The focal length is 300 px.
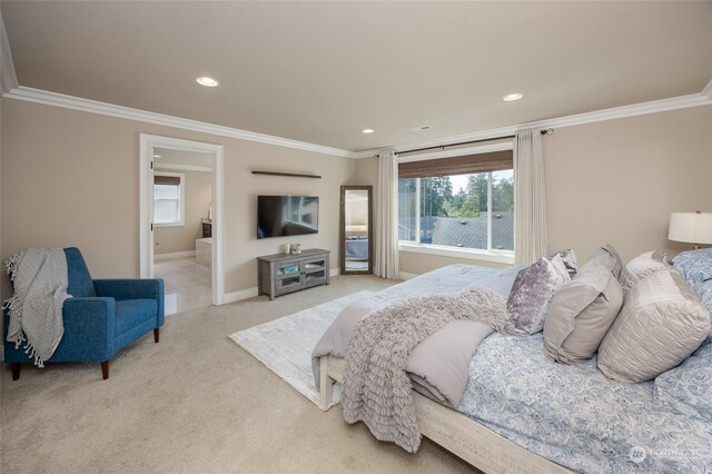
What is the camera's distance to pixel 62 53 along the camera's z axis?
2.15 meters

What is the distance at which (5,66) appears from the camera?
87.7 inches

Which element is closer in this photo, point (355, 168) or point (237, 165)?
point (237, 165)

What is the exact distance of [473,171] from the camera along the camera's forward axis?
461cm

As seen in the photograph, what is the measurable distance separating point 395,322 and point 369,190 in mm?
4394

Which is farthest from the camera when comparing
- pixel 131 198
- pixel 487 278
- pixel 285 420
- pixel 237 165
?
pixel 237 165

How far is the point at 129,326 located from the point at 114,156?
6.28 feet

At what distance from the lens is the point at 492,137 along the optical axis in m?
4.29

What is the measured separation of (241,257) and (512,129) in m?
4.21

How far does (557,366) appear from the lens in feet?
4.41

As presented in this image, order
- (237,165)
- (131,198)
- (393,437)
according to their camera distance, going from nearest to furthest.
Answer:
(393,437)
(131,198)
(237,165)

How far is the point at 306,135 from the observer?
14.8 feet

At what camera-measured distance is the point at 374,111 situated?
3430 millimetres

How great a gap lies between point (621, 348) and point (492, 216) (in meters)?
3.67

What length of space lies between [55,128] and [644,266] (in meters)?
4.86

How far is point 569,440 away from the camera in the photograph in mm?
1146

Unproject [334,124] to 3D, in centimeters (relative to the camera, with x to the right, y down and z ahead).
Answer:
(-28, -146, 391)

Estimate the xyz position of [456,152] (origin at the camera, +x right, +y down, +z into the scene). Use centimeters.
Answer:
(159, -132, 477)

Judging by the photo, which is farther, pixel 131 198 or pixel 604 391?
pixel 131 198

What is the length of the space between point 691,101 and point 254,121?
15.3 feet

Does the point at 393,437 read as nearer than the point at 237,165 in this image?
Yes

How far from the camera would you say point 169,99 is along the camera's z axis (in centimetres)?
303

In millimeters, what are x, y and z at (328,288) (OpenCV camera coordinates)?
(-447, 849, 4969)
